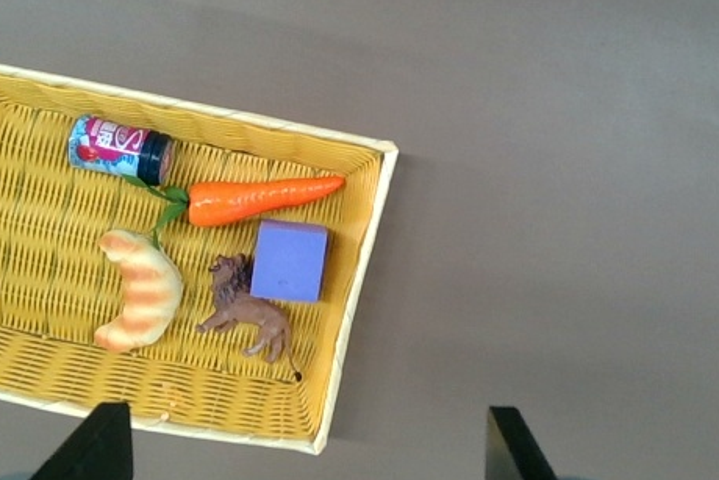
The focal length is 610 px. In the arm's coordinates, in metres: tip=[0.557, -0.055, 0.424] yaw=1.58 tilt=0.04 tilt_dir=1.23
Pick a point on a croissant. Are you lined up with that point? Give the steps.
Croissant: at (152, 279)
Going straight down, the gripper lands at: (321, 205)
Error right in the picture ~ -0.153 m
Error up in the picture ~ -0.060 m
Picture right, in the arm's axes = (cos(yaw), sin(yaw)) = (cos(1.58), sin(1.58)) = (-0.009, 1.000)
Picture up, in the arm's axes = (-sin(yaw), cos(yaw)) = (-1.000, -0.009)
Move = error right * picture right + error up * picture up = -0.153 * (-0.009, 1.000) + (-0.060) * (-1.000, -0.009) = (0.061, -0.152) m
New position = tip + move = (0.557, -0.055) + (0.061, -0.152) = (0.618, -0.207) m
Length of the move = sqrt(0.061**2 + (-0.152)**2) = 0.164 m
Lined up (within 0.02 m)? 0.164 >= 0.02, so no
